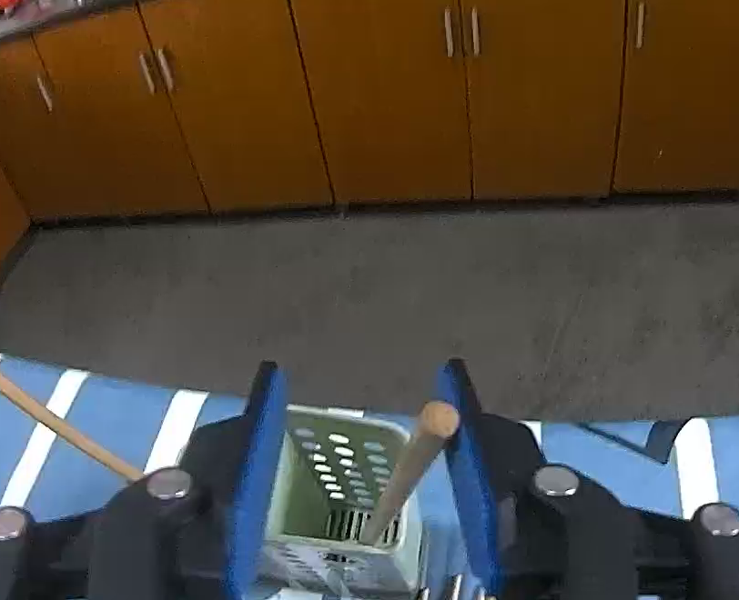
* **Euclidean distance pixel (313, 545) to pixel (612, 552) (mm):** 175
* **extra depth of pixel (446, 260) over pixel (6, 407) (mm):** 963
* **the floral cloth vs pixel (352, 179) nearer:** Not in frame
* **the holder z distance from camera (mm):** 278
